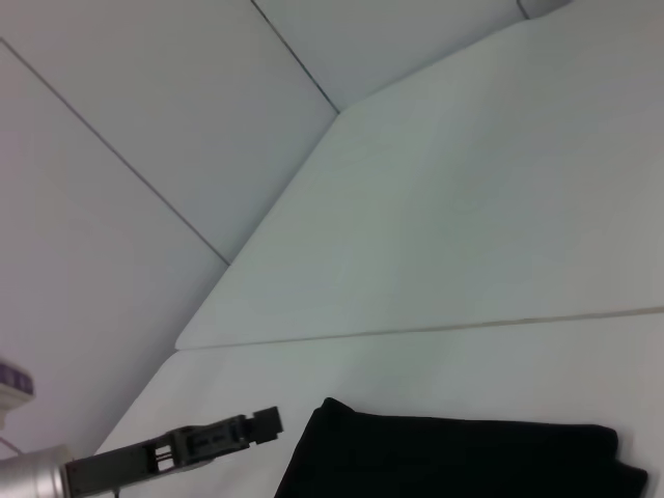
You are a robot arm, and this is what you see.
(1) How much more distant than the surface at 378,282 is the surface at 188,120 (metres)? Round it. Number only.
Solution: 0.35
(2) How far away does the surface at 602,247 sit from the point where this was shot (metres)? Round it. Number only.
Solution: 0.49
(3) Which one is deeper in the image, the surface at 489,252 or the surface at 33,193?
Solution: surface at 33,193
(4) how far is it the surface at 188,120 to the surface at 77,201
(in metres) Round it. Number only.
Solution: 0.23
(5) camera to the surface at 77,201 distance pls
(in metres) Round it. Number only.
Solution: 0.91
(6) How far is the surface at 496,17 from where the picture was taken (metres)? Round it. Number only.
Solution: 0.99
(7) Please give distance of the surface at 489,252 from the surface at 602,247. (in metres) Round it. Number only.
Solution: 0.11
